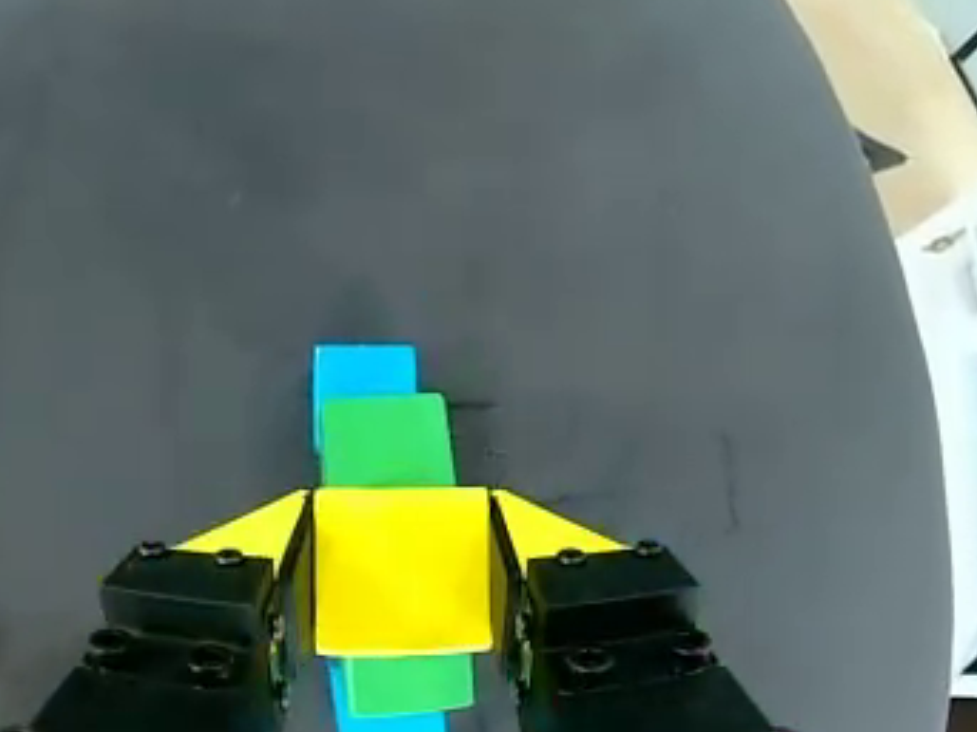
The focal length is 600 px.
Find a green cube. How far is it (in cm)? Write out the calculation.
Pixel: (383, 442)
Edge pixels: (323, 440), (448, 440)
Apparent span = 448 - 323 = 125 px
Actual span ≈ 2.9 cm
Distance from the camera = focal length * actual span / apparent span = 600 * 2.9 / 125 = 13.9 cm
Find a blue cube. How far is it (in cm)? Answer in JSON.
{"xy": [343, 371], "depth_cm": 16.9}
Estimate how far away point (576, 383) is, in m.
0.209
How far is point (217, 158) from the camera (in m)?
0.220
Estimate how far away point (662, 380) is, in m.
0.215
